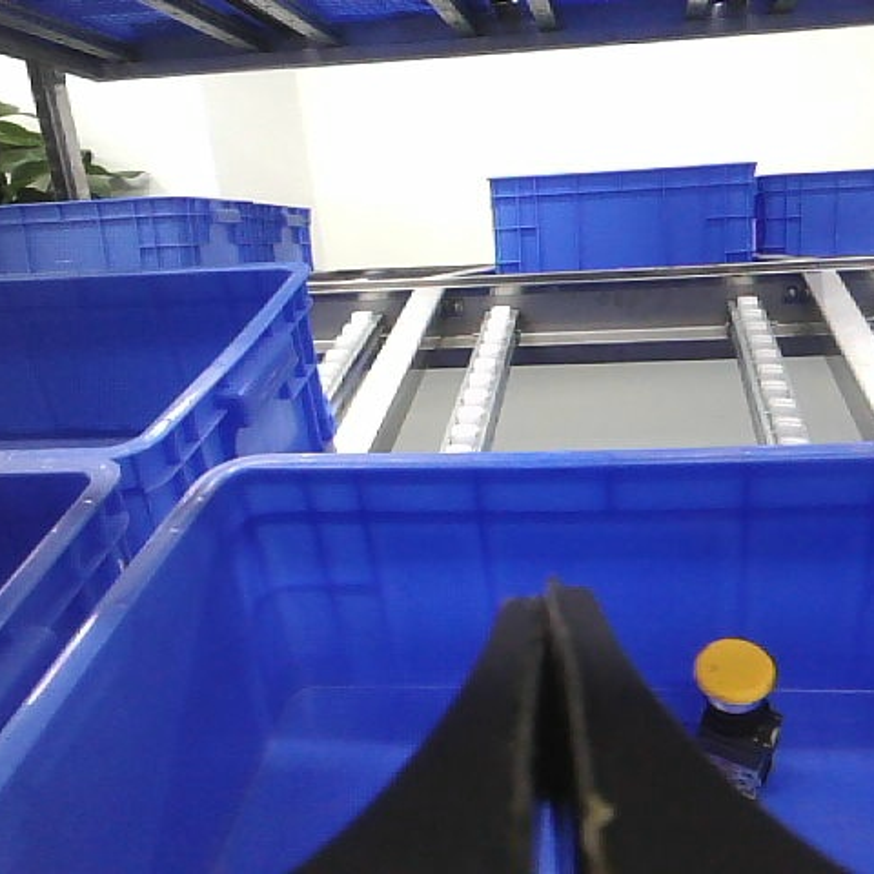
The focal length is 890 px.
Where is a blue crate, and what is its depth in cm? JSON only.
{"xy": [667, 217], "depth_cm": 138.9}
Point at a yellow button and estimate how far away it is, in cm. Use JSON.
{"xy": [736, 672], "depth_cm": 42.8}
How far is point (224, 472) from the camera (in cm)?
46.8
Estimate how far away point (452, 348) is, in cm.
107.3
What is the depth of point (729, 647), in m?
0.440
